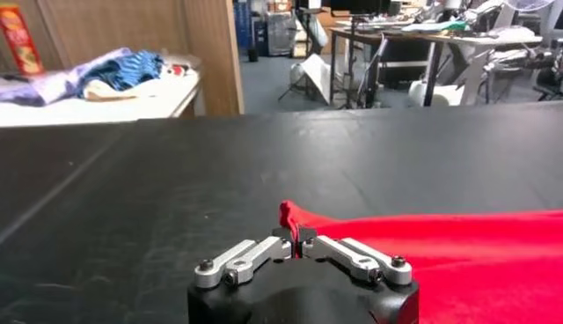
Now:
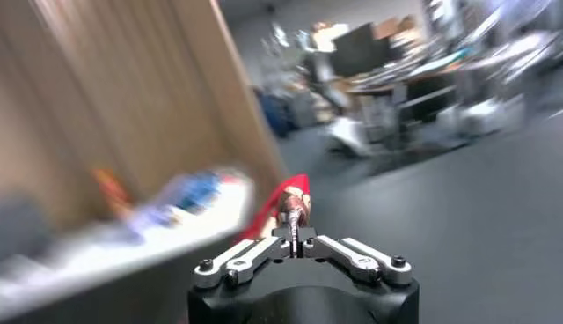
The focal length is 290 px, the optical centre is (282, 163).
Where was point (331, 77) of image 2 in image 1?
[321, 7]
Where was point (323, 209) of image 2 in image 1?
[275, 126]
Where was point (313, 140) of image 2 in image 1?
[279, 70]
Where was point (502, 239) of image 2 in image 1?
[469, 204]
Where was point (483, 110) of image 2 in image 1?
[449, 93]
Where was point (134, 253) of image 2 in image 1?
[29, 117]
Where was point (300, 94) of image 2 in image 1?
[278, 15]
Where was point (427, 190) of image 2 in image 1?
[396, 136]
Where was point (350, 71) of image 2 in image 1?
[343, 4]
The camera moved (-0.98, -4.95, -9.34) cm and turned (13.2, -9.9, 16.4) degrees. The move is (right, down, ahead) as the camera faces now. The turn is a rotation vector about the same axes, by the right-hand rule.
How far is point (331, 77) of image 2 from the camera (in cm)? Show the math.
Match in image 1: (321, 7)
Lens distortion: small
With the camera's turn undone = (321, 7) rotated by (-13.2, 9.9, -16.4) degrees = (333, 71)
Parallax in y = 71 - 77 = -6 px, too small to triangulate
Depth by eye ≈ 296.0 cm
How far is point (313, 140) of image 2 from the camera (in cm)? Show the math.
Match in image 1: (279, 70)
Lens distortion: small
With the camera's turn undone = (279, 70) rotated by (-13.2, 9.9, -16.4) degrees = (312, 136)
Parallax in y = 136 - 140 = -4 px, too small to triangulate
Depth by eye ≈ 496.6 cm
